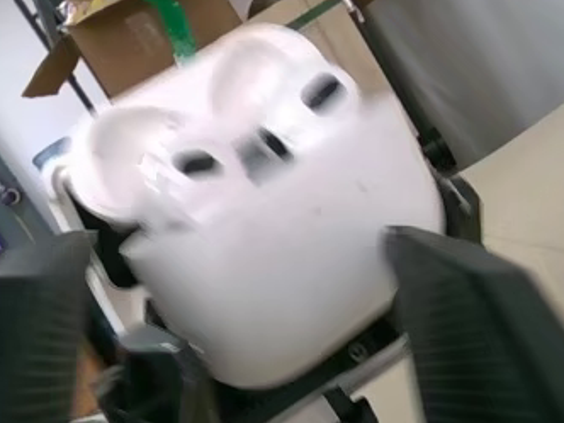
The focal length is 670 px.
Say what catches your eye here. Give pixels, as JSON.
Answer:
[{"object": "earbuds", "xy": [253, 143]}]

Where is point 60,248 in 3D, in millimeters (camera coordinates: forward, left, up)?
(87, 30, -5)

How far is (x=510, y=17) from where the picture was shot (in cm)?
103.7

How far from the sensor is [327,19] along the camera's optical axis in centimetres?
100.3

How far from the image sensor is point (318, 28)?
39.53 inches

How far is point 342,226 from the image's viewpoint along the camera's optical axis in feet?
0.36

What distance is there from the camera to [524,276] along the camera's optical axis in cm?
8.1

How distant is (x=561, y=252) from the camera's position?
0.55 meters

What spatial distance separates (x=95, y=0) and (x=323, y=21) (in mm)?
337

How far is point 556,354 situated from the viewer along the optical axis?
7.1 cm

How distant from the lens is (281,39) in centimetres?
13.5

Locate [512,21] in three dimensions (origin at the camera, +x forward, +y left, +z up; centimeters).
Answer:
(104.2, -34.0, 28.4)
